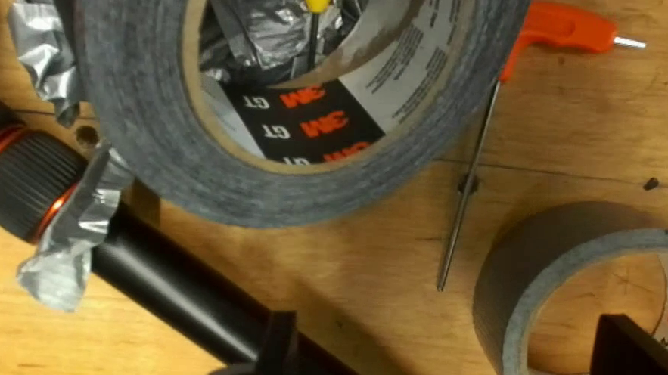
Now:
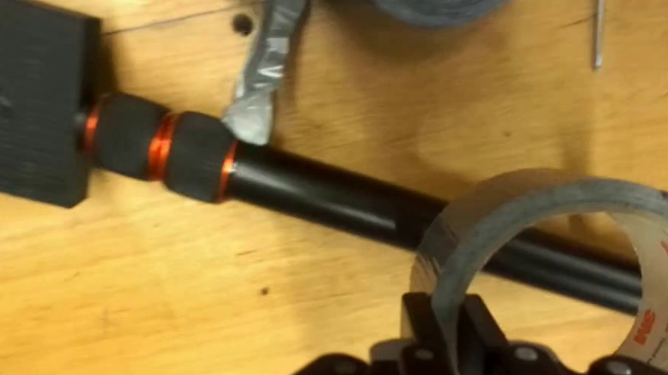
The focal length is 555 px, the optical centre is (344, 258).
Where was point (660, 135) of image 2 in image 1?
[492, 370]
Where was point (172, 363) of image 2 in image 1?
out of view
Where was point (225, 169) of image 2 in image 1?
moved
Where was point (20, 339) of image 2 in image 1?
out of view
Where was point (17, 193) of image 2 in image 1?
out of view
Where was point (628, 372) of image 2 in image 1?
on the gripper
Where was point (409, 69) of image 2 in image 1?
[254, 233]
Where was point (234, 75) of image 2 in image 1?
hidden
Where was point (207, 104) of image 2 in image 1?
hidden
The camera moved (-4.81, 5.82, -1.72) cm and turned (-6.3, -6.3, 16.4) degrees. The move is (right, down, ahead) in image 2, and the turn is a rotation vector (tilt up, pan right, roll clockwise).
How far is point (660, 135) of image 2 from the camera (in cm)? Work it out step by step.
In image 1: (492, 370)
Lens distortion: small
Corrected for the turn = (492, 370) rotated by (6.3, 6.3, -16.4) degrees = (575, 255)
Shift in y = 255 - 135 = 120 px
Pixels from centre = 255 - 258 = -3 px
Depth = (focal length * move down - pixels from centre * move ahead) / shift = (555 * 5.82 - (-3) * (-1.72)) / 120 = (3230.1 - 5.16) / 120 = 3224.94 / 120 = 26.9 cm
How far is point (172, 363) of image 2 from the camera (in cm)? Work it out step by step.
In image 1: out of view, so can't triangulate
Estimated depth ≈ 32.0 cm
